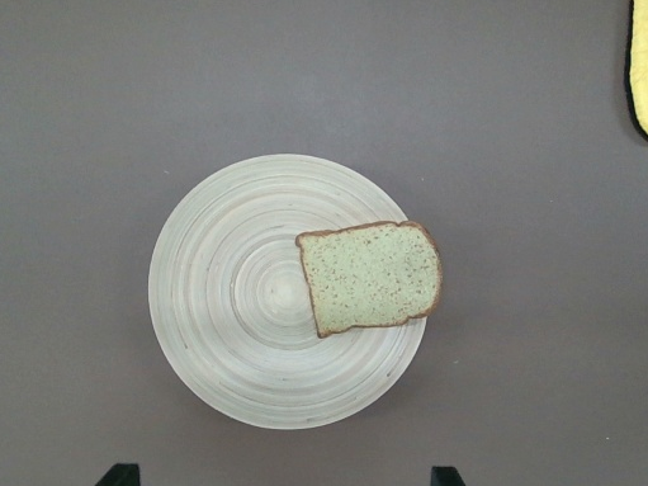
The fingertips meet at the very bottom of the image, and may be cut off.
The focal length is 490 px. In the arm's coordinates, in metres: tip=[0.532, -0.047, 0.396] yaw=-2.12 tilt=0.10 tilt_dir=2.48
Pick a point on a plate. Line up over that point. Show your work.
Plate: pixel (239, 297)
Where the gripper would land: (312, 282)
Gap right in the image ≈ -0.083 m
Gap up in the image ≈ -0.019 m
Image right, in the arm's axes = (cos(yaw), sin(yaw)) = (cos(-2.12), sin(-2.12)) = (-0.522, -0.853)
Image up, in the arm's axes = (-sin(yaw), cos(yaw)) = (0.853, -0.522)
Move = gap right * image right + gap up * image up = -0.083 * (-0.522, -0.853) + (-0.019) * (0.853, -0.522) = (0.027, 0.081) m
New position = tip + move = (0.532, -0.047) + (0.027, 0.081) = (0.559, 0.034) m
Length of the move = sqrt(0.027^2 + 0.081^2) = 0.085 m
Lined up before the move (within 0.02 m)? 0.085 >= 0.02, so no
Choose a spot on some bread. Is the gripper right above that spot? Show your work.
Bread: pixel (370, 275)
Where the gripper would land: (312, 282)
Gap right in the image ≈ 0.061 m
Gap up in the image ≈ 0.008 m
Image right, in the arm's axes = (cos(yaw), sin(yaw)) = (cos(-2.12), sin(-2.12)) = (-0.522, -0.853)
Image up, in the arm's axes = (-sin(yaw), cos(yaw)) = (0.853, -0.522)
Move = gap right * image right + gap up * image up = 0.061 * (-0.522, -0.853) + 0.008 * (0.853, -0.522) = (-0.025, -0.056) m
New position = tip + move = (0.532, -0.047) + (-0.025, -0.056) = (0.507, -0.103) m
Length of the move = sqrt((-0.025)^2 + (-0.056)^2) = 0.061 m
Lined up (within 0.02 m)? 0.061 >= 0.02, so no
